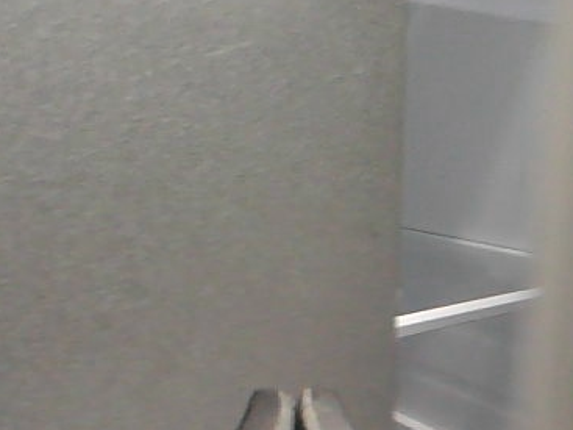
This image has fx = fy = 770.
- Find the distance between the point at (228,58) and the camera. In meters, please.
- about 0.238 m
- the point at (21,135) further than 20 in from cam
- no
